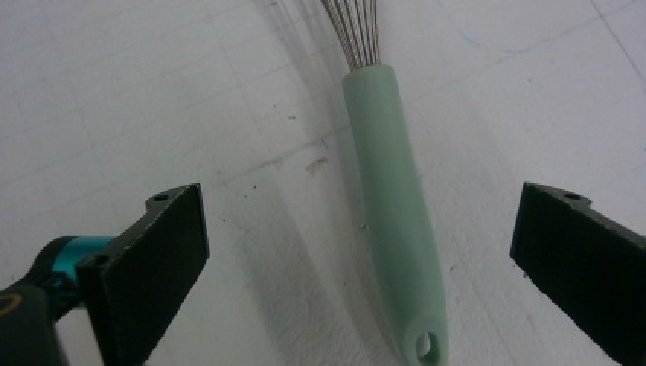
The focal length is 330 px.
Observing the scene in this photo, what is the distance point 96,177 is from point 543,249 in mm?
163

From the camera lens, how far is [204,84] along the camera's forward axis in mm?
148

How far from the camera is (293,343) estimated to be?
0.426 ft

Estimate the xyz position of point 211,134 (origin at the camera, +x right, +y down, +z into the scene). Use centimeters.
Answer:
(-4.8, -2.1, 14.4)

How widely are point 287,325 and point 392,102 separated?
0.319ft

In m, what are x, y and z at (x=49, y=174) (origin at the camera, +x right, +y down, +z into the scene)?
(-0.116, -0.004, 0.139)

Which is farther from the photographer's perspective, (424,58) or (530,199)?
(424,58)

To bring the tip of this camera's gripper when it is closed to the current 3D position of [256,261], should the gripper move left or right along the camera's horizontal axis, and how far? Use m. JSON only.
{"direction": "left", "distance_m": 0.036}

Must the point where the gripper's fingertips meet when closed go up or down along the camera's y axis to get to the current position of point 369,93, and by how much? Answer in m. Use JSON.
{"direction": "up", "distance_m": 0.043}

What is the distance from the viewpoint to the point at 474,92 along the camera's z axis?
5.84 inches

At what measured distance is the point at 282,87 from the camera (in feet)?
0.485

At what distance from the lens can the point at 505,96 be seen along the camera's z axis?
0.486 ft

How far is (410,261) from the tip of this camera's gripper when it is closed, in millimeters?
32

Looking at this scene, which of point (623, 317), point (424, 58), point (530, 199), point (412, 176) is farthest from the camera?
point (424, 58)

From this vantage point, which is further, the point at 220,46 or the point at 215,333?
the point at 220,46

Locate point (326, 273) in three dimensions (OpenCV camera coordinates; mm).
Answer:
(2, 37, 134)

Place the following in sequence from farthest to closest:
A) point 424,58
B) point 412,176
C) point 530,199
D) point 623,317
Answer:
1. point 424,58
2. point 412,176
3. point 530,199
4. point 623,317

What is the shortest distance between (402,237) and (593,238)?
0.060 m

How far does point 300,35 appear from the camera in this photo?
0.152m

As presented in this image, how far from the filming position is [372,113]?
129 mm

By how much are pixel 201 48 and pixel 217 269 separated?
3.90 inches

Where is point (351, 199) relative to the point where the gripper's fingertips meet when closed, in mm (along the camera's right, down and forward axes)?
(3, -2, 28)

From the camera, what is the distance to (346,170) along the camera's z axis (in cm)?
14.2

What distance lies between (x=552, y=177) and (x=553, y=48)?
2.44 inches

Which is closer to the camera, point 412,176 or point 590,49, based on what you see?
point 412,176

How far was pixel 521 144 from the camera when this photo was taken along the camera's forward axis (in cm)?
14.4

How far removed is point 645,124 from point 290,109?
158 mm
